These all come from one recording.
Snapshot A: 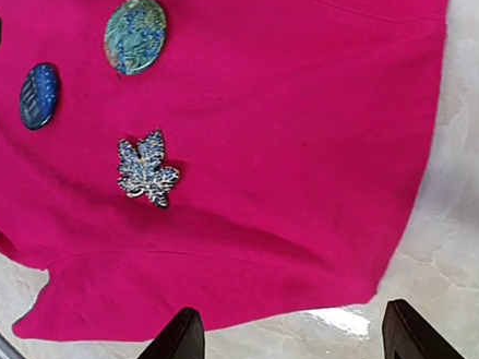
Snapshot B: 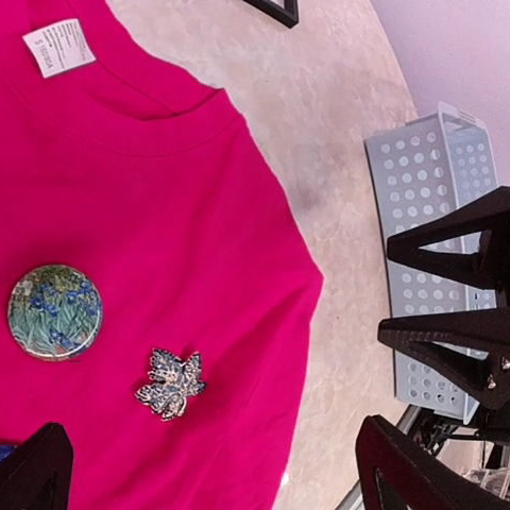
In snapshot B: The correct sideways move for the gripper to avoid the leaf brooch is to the right.
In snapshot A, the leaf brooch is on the left.
